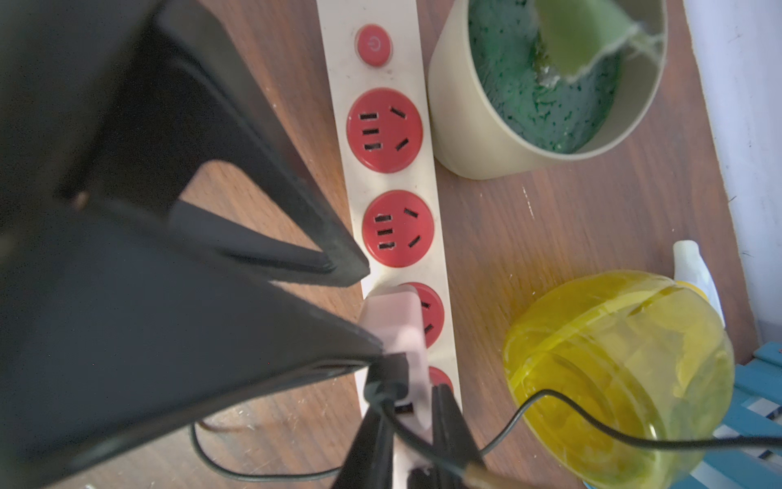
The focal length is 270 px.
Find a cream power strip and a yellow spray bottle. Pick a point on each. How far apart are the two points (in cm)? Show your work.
Cream power strip: at (338, 75), depth ≈ 12.8 cm
Yellow spray bottle: at (613, 381), depth ≈ 11.3 cm
Gap in the image plane ≈ 17.2 cm
Depth gap = 12.8 - 11.3 = 1.5 cm
Total distance = √(gap in the image plane² + depth gap²) = √(17.2² + 1.5²) = 17.3 cm
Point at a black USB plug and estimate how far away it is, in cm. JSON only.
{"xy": [389, 375], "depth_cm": 8.2}
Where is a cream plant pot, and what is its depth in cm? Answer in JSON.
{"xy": [464, 144], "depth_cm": 13.1}
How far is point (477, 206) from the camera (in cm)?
18.5
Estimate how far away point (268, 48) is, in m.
0.151
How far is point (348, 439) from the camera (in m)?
0.177
